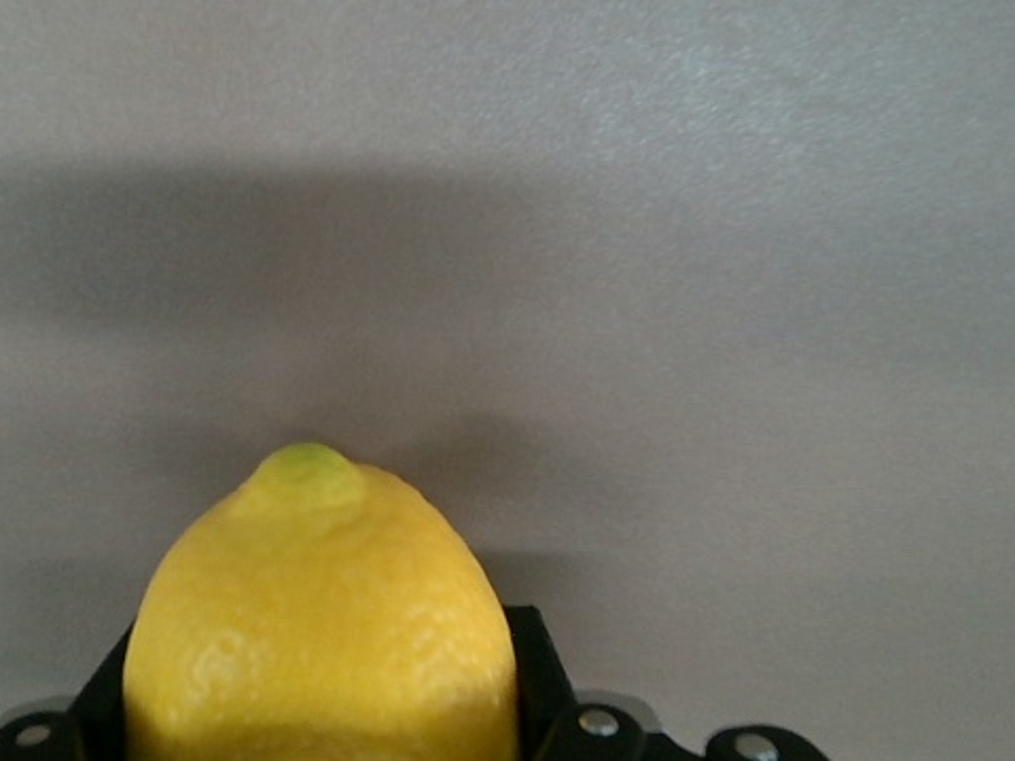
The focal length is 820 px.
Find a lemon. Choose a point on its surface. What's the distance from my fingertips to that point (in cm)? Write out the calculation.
Where the fingertips would meet: at (338, 641), depth ≈ 16.4 cm
Lemon: at (318, 666), depth ≈ 11.2 cm
Forward = object depth − fingertip depth = 11.2 − 16.4 = -5.2 cm
Right of the fingertips ≈ 0.1 cm
Down from the fingertips ≈ -1.5 cm
Straight-line distance = √(forward² + right² + down²) = √((-5.2)² + 0.1² + (-1.5)²) = 5.4 cm
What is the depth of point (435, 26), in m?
0.148
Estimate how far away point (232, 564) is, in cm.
12.2
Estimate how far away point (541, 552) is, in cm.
16.8
